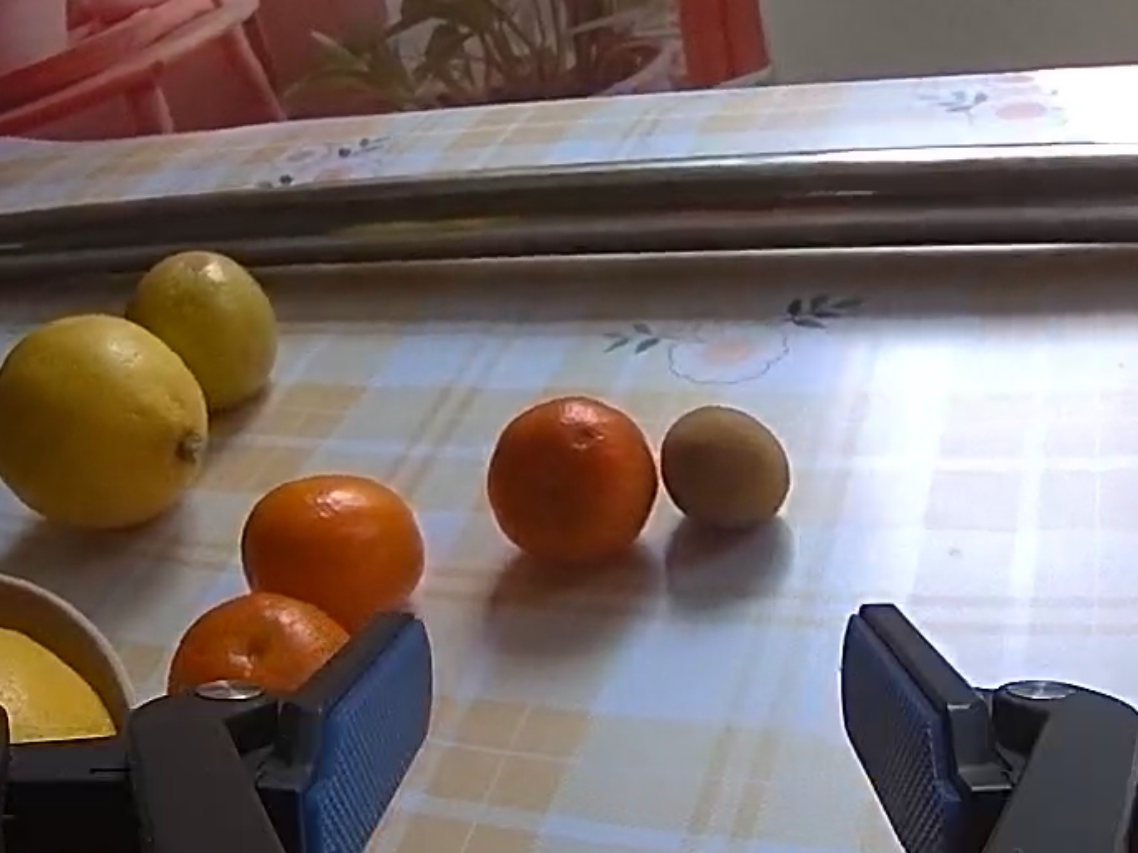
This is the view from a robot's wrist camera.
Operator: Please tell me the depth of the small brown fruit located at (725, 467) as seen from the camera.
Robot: That's 25.6 centimetres.
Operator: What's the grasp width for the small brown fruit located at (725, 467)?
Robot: I'd estimate 2.7 centimetres.
